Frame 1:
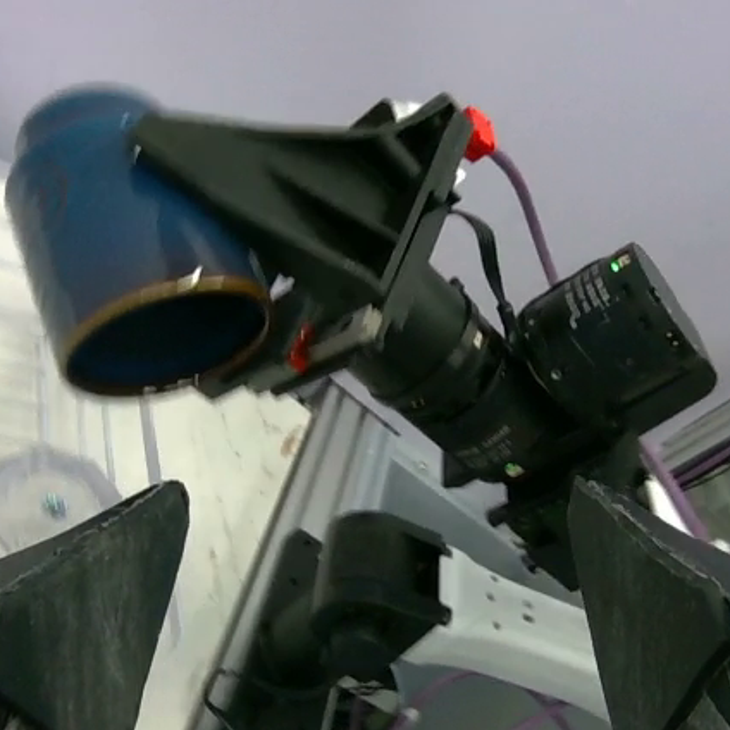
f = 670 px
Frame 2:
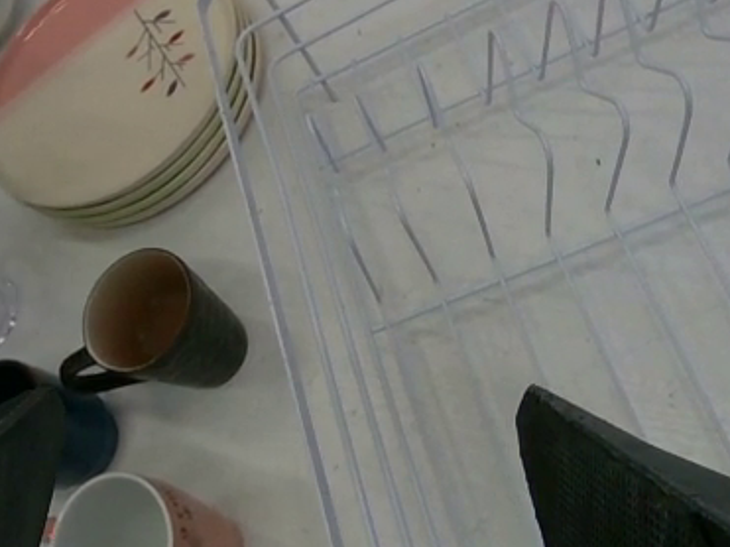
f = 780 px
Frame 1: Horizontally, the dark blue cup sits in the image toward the left.
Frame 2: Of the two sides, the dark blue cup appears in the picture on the left.
